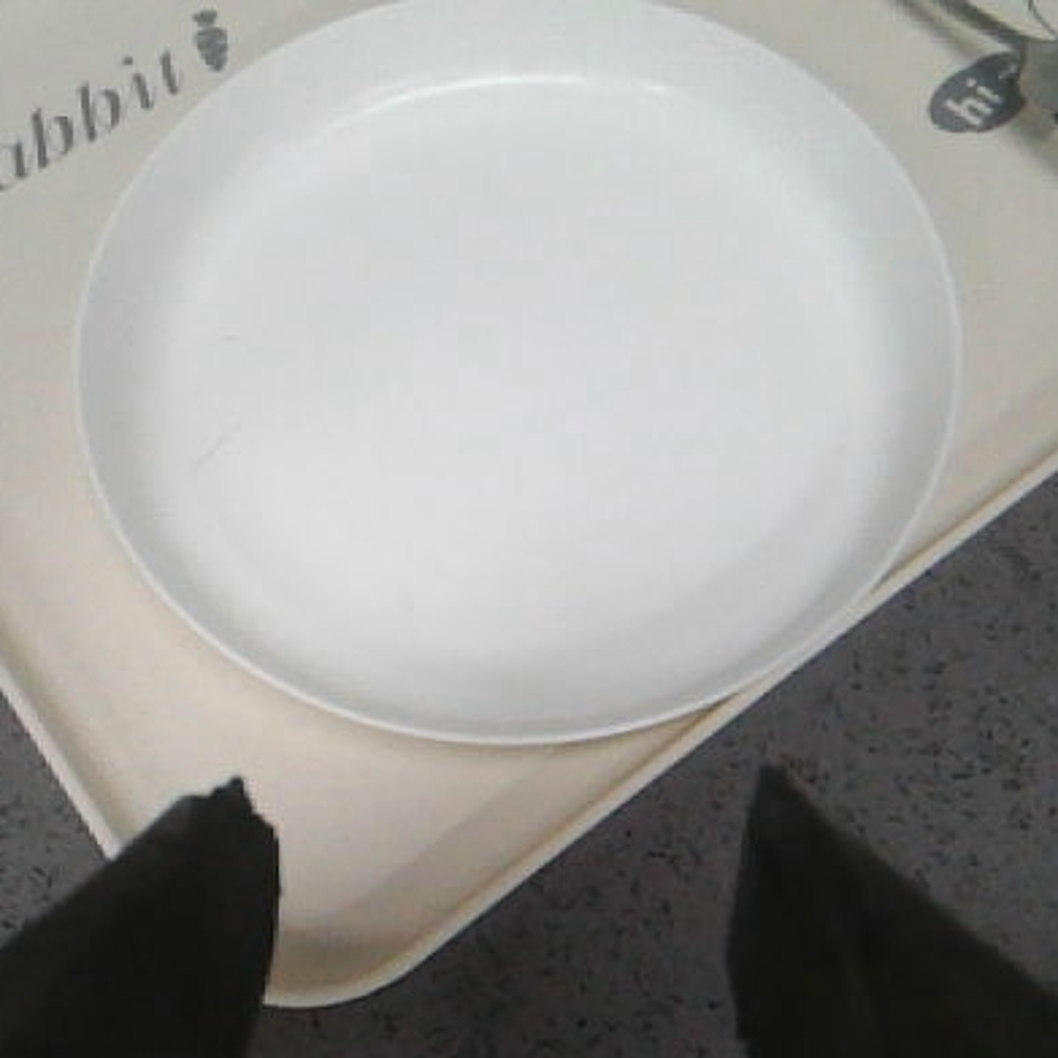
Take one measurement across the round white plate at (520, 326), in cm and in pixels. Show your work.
Physical size ≈ 18.2 cm
Edge pixels: (79, 370), (953, 370)
Size in the image = 953 - 79 = 874 px
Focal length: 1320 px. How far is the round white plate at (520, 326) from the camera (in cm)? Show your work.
Depth = focal length · physical size / size in the image = 1320 · 18.2 / 874 = 27.5 cm
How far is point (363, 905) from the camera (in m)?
0.251
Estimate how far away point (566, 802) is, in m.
0.256
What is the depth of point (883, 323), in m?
0.291
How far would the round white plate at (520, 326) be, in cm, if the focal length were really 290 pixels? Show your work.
Depth = focal length · physical size / size in the image = 290 · 18.2 / 874 = 6.0 cm
